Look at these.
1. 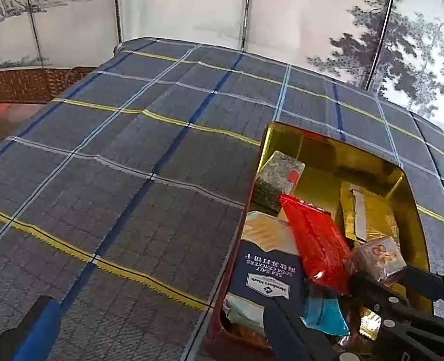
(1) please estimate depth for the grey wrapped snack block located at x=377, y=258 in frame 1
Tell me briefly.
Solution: I'd say 7.4 inches.
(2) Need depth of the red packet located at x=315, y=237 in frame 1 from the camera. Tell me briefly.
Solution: Close to 8.6 inches.
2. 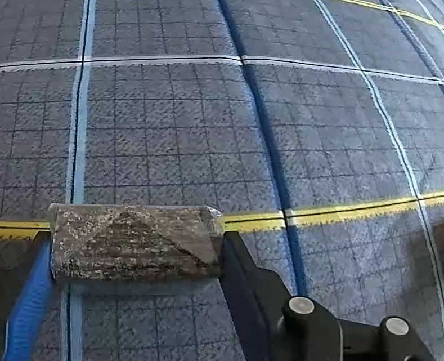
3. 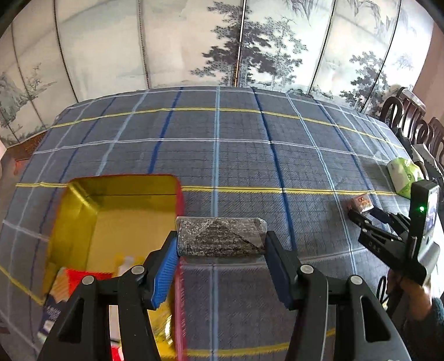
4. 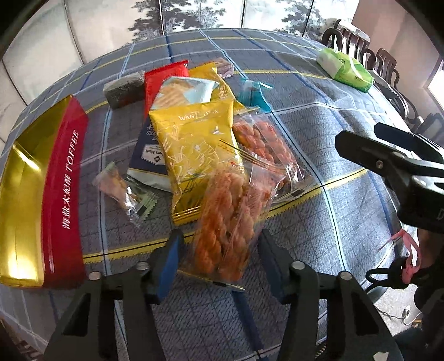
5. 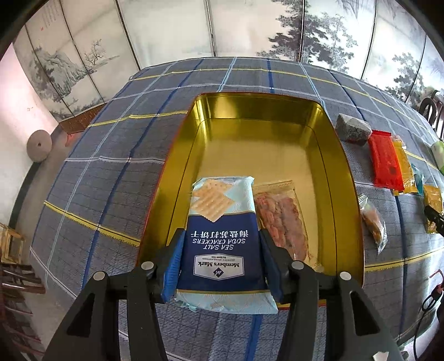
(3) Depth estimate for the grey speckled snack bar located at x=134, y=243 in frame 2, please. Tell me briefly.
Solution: 4.3 inches, roughly.
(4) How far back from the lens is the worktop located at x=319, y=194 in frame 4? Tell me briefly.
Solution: About 5.4 inches.
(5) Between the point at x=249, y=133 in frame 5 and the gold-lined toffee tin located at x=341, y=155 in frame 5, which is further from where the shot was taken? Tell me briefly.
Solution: That's the point at x=249, y=133 in frame 5.
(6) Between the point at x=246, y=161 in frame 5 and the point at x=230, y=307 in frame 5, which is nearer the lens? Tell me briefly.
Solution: The point at x=230, y=307 in frame 5 is closer to the camera.
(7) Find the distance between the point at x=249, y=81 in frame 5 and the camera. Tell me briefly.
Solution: The depth is 12.6 inches.
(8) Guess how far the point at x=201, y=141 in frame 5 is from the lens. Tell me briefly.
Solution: The depth is 8.9 inches.
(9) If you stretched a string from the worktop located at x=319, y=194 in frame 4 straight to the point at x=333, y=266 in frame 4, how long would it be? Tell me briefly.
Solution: Around 2.6 inches.
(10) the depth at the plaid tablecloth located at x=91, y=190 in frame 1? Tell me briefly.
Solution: Roughly 10.8 inches.
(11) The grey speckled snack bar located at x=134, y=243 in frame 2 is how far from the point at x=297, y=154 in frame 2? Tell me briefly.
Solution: Straight line: 4.6 inches.
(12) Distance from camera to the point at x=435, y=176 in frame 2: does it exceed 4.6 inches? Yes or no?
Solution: yes
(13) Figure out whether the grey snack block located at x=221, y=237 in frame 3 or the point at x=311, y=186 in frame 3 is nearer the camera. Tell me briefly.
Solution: The grey snack block located at x=221, y=237 in frame 3 is nearer the lens.
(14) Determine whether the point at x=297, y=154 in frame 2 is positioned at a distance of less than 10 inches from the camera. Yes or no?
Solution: yes
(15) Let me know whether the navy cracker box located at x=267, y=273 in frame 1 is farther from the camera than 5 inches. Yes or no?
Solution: yes
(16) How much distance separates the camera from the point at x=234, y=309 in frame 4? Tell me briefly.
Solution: It's about 4.0 inches away.
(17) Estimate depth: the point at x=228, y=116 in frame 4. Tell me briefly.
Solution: 5.1 inches or so.
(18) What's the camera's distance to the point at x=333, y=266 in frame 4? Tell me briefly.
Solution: 4.4 inches or so.
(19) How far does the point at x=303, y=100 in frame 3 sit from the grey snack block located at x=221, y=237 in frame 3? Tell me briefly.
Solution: 20.6 inches
